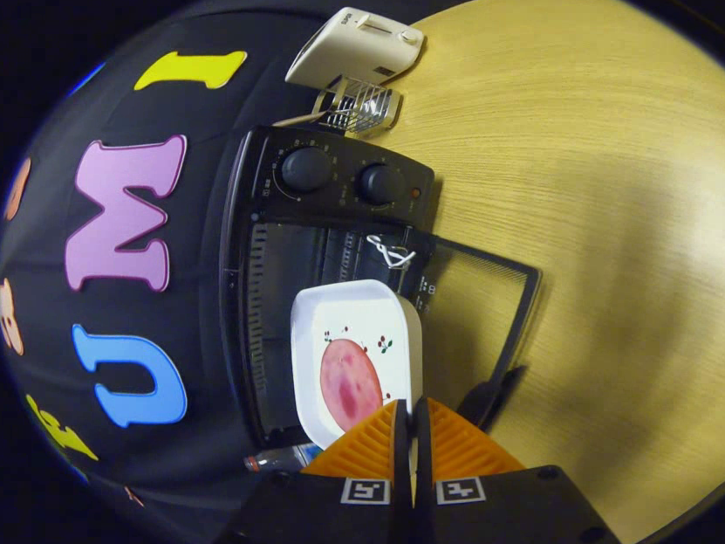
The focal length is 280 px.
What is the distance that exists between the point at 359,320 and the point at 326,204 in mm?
97

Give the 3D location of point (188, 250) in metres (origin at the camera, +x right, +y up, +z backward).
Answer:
(-0.385, 0.057, -0.521)

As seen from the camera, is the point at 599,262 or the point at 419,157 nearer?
the point at 599,262

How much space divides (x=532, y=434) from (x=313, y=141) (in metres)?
0.309

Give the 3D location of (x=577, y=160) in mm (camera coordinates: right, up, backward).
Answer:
(145, 95, -138)

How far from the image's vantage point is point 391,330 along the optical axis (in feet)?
0.540

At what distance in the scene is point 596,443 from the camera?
106mm

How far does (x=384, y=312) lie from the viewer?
6.76 inches

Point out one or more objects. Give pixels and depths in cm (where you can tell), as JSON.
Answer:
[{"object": "white string", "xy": [390, 256]}, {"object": "light wooden table", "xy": [634, 227]}, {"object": "small wire rack", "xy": [359, 107]}, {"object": "white pop-up toaster", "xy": [357, 45]}, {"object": "white square plate", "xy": [357, 313], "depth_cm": 19.4}, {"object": "black toaster oven", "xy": [339, 182]}]

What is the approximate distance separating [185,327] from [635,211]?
2.432 ft

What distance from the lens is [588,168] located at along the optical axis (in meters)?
0.132

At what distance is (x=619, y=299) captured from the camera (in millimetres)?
116

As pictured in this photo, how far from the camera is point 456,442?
85mm

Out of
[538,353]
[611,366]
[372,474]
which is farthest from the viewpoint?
[538,353]

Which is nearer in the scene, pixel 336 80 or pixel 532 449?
pixel 532 449

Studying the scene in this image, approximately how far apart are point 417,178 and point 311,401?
0.806ft

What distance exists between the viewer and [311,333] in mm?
238

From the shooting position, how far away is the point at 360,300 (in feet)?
0.627
